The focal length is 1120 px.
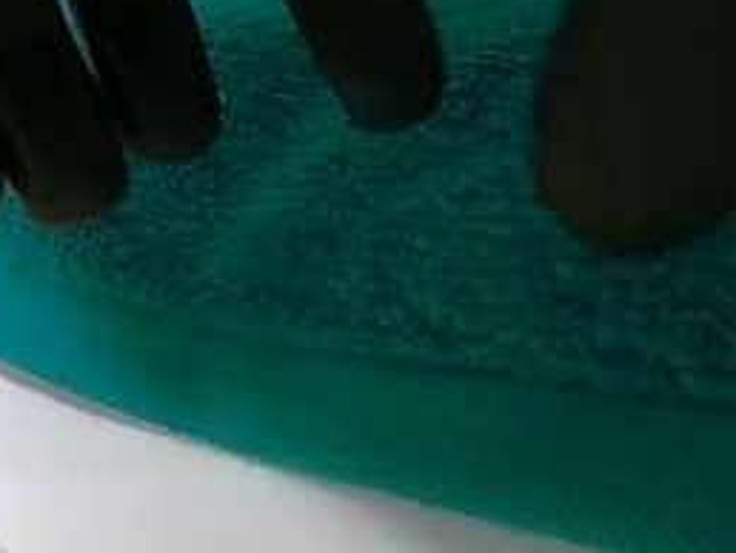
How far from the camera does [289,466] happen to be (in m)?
0.156

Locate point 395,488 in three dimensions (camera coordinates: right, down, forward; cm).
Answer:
(0.3, 2.7, 14.2)

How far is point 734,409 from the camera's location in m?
0.121

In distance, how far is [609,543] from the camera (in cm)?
12.2

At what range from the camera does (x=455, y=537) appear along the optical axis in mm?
135

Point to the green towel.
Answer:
(694, 314)

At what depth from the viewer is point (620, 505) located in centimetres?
12.3

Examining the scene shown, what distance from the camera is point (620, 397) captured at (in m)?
0.129

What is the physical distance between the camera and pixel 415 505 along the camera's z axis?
141 mm

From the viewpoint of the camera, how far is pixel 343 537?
5.72 inches
